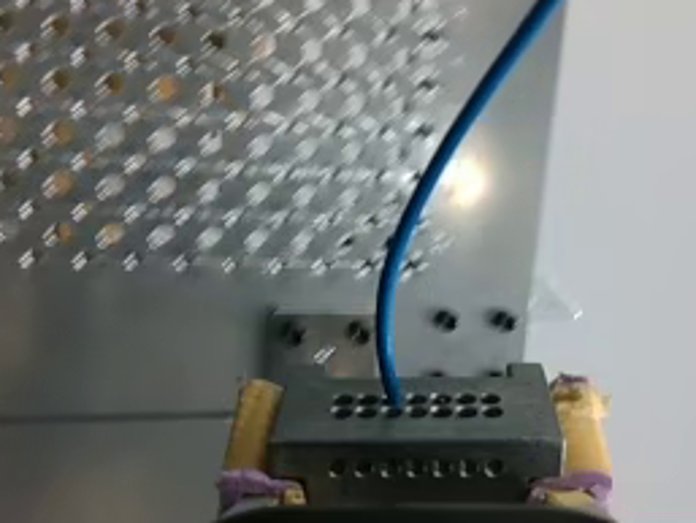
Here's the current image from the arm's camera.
1. Which lies at a shorter distance from the camera: the point at <196, 17> or the point at <683, 359>?
the point at <196, 17>
2. Depth order question: does the point at <55, 9> come after the point at <675, 345> going away from the camera? Return a boolean.
false
3. What's the spatial distance between the point at <675, 345> and the point at <583, 120>?
approx. 0.131 m
